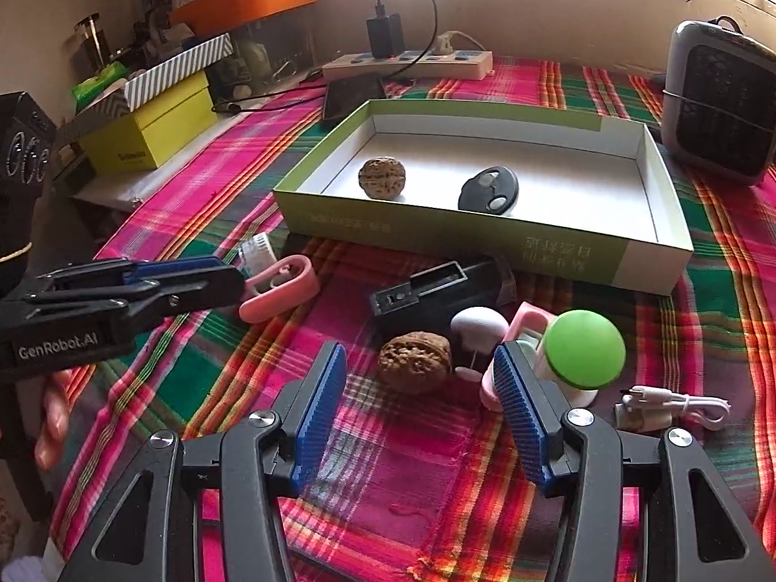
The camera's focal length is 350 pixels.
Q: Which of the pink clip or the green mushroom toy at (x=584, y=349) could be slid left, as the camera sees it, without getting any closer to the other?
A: the pink clip
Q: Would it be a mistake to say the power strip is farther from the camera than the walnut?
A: no
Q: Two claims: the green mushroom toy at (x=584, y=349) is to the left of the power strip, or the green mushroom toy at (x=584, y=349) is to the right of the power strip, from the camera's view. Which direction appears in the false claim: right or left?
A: left
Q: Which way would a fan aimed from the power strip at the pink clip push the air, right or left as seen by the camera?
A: left
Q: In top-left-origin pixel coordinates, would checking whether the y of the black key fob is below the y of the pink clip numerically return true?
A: yes
